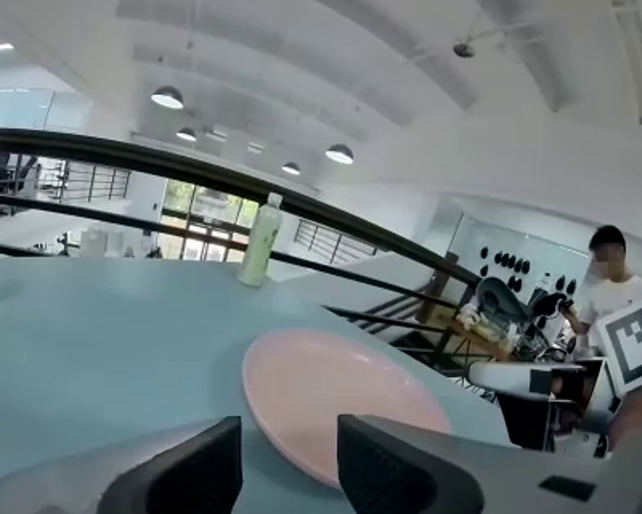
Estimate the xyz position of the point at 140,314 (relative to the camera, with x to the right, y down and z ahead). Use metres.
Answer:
(-0.242, 0.070, 0.266)

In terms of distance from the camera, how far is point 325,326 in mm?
473

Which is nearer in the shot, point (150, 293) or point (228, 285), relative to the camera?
point (150, 293)

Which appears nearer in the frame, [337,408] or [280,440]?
[280,440]

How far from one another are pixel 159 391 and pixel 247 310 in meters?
0.24

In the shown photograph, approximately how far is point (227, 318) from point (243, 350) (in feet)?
0.28

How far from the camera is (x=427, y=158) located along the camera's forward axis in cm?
420.4

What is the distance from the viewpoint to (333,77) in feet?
13.28

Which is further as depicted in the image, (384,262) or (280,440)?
(384,262)

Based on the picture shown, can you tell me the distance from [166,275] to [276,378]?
1.094 feet

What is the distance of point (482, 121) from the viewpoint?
3.35m

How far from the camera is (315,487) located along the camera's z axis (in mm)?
137

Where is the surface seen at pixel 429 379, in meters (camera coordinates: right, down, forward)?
(0.210, 0.223, 0.406)

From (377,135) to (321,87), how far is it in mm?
1680

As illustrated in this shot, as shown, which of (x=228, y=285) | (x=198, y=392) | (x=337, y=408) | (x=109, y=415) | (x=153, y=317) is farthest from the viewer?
(x=228, y=285)

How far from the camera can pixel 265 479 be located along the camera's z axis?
5.13 inches

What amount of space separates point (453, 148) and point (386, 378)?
4.51 meters

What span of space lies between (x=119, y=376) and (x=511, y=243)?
5.58 metres

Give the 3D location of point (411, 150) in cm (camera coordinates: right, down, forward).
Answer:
(176.7, -209.3, 458.3)

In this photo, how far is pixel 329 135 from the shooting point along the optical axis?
5.90 metres

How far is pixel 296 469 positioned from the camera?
148 mm

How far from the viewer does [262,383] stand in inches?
8.26

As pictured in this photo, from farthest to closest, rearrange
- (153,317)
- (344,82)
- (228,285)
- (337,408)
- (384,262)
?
(344,82), (384,262), (228,285), (153,317), (337,408)
